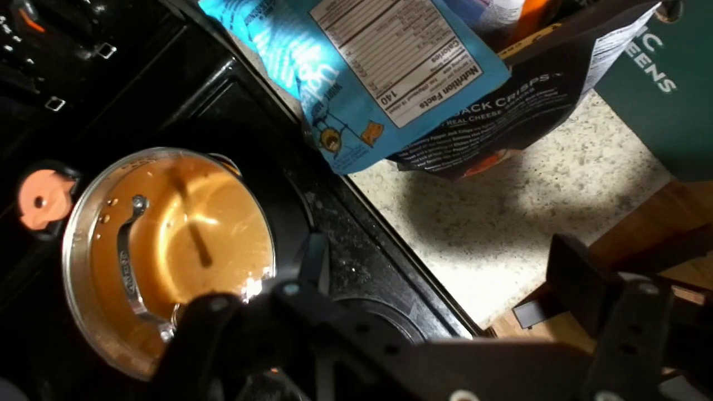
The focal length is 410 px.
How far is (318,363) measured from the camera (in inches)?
3.82

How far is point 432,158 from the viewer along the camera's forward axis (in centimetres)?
36.8

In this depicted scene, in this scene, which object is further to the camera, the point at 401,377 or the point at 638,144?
the point at 638,144

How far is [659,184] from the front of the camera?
0.493 m

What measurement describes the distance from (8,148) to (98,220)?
0.103 meters

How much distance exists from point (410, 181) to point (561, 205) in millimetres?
190

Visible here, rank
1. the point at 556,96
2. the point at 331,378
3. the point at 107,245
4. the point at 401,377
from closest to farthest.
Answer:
the point at 401,377
the point at 331,378
the point at 556,96
the point at 107,245

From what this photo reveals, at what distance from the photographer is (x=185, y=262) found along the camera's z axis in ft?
1.754

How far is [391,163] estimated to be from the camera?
549 millimetres

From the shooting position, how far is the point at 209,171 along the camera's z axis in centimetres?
51.4

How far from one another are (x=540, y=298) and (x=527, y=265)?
890 millimetres

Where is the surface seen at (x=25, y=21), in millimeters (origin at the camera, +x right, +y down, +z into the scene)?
(-253, -136, 310)

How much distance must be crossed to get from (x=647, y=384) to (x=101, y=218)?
50.4 centimetres

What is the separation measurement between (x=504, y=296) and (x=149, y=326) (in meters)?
0.429

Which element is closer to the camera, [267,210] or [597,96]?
[267,210]

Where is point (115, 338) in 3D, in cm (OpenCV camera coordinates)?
(-26.0, 14.7, 43.5)

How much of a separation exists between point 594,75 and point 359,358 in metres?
0.332

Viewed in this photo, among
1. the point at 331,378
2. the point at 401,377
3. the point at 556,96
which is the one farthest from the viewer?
the point at 556,96

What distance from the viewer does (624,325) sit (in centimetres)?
9.2

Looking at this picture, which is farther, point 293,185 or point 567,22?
point 293,185

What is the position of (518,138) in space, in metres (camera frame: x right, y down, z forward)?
(0.149, -0.059, 0.384)

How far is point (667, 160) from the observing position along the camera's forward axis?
18.83 inches

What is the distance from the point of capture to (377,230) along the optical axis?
19.92 inches
